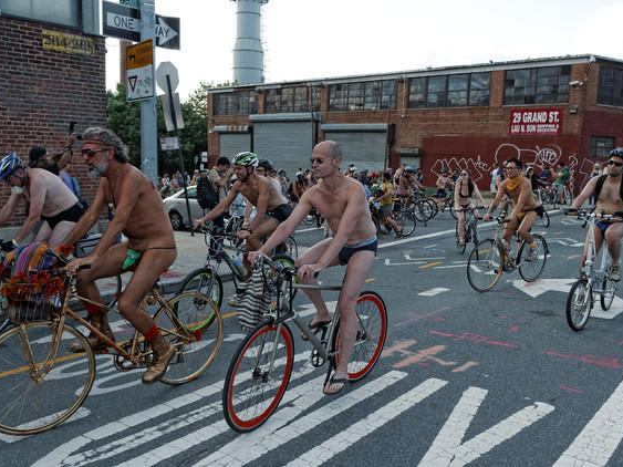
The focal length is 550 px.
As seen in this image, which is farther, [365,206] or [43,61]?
[43,61]

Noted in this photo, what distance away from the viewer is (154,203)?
171 inches

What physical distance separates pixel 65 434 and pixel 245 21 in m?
73.1

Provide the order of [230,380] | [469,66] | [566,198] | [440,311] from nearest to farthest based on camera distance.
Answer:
[230,380], [440,311], [566,198], [469,66]

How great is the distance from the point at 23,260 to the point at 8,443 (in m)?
1.22

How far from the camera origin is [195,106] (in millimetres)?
59418

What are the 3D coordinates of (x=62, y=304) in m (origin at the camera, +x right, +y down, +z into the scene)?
(-1.78, 0.51, 3.93)

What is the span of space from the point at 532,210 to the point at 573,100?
22.9 metres

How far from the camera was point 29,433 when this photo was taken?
12.3 ft

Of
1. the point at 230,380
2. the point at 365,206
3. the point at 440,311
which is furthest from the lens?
the point at 440,311

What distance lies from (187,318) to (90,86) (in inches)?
326

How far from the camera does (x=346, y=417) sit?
403 centimetres

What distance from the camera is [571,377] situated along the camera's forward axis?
477cm

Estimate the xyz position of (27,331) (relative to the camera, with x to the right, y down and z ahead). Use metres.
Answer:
(-1.90, 0.65, 3.67)

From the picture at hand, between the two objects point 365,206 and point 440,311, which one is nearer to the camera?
point 365,206

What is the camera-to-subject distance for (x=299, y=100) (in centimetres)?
4089

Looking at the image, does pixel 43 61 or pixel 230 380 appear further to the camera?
pixel 43 61

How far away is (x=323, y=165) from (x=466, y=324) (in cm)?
322

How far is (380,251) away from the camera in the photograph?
486 inches

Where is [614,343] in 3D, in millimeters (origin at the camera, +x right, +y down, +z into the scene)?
(3205, 1163, 5725)

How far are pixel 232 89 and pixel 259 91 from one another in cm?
292

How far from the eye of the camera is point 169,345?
4.46 m

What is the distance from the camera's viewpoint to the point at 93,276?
4.25m
